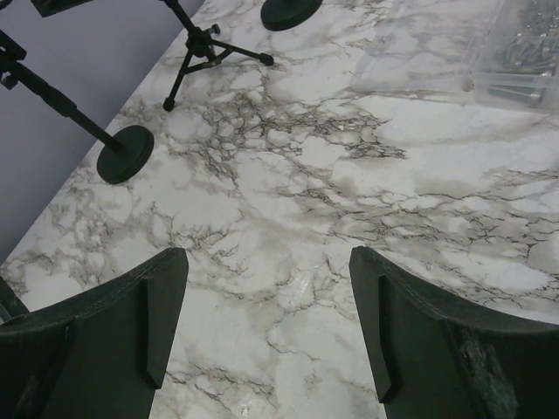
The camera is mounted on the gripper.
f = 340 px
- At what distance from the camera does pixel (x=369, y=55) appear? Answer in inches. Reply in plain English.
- Pixel (x=369, y=55) is at a depth of 17.6 in.
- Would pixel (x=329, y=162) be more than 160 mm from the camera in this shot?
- Yep.
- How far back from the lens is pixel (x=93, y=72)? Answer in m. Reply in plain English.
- From the lens, pixel (x=93, y=72) is about 0.638 m away.
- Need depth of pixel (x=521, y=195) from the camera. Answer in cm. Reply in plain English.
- The z-distance from the camera to pixel (x=521, y=195) is 29.2 cm.
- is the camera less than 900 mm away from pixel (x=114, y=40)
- Yep.
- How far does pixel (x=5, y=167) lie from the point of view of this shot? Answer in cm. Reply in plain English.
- Pixel (x=5, y=167) lies at roughly 57.4 cm from the camera.
